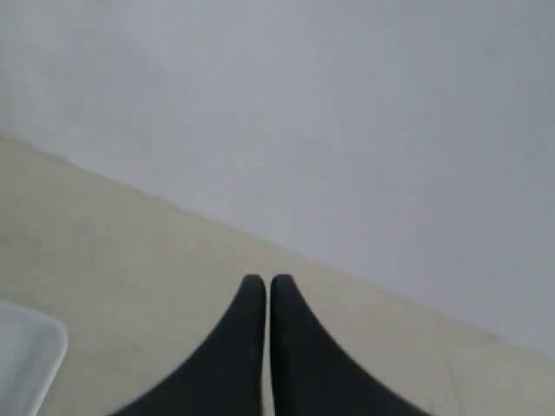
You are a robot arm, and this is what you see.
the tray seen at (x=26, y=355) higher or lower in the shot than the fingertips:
lower
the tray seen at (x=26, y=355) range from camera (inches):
14.8
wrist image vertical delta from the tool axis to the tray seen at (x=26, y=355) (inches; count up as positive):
-7.6
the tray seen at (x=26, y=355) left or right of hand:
left
